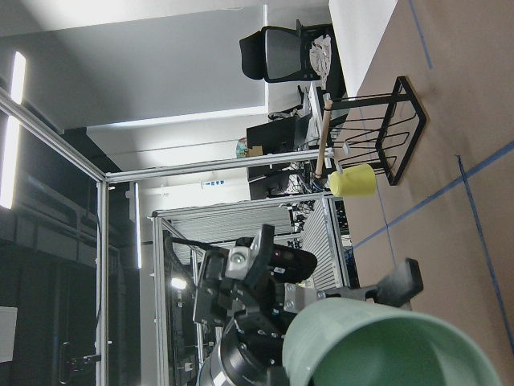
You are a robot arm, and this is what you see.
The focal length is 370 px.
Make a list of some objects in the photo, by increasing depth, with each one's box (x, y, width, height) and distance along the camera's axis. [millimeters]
yellow cup: [329, 164, 48, 33], 817 mm
black metal mug rack: [331, 76, 96, 110], 904 mm
beige cloth: [309, 35, 23, 55], 3041 mm
black office chair: [239, 20, 106, 77], 3193 mm

